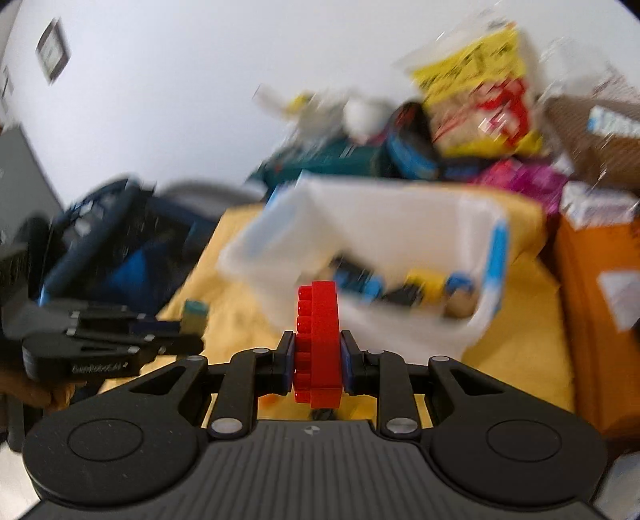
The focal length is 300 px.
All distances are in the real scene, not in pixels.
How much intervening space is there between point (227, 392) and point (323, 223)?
1.237 ft

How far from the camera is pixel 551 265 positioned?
1.176 ft

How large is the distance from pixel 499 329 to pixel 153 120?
1.172 metres

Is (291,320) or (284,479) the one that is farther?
(291,320)

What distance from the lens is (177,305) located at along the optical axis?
463 millimetres

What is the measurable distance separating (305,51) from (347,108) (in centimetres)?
20.4

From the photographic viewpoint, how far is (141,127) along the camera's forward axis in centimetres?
91.1

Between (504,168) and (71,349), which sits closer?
(71,349)

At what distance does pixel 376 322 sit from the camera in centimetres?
22.0

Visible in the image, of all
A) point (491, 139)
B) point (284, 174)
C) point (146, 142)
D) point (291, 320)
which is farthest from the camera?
point (146, 142)

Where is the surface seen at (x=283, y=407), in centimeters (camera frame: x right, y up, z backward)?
(-3.9, -15.4, -30.8)

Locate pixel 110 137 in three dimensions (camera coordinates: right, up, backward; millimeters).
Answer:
(-925, 587, -991)

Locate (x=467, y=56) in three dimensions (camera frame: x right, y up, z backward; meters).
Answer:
(0.282, 0.402, -0.404)

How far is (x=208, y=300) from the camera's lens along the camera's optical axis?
47.7 centimetres

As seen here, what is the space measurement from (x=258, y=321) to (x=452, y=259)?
0.274 m

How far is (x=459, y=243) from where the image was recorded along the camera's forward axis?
0.331 meters

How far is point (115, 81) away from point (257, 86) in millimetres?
641

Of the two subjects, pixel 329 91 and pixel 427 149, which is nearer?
pixel 427 149

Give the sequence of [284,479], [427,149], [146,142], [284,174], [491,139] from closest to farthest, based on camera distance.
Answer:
[284,479] < [491,139] < [427,149] < [284,174] < [146,142]

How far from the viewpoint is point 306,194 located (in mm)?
408

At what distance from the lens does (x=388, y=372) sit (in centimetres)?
8.4

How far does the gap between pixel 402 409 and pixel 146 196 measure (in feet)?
2.801

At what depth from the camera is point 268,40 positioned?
576mm
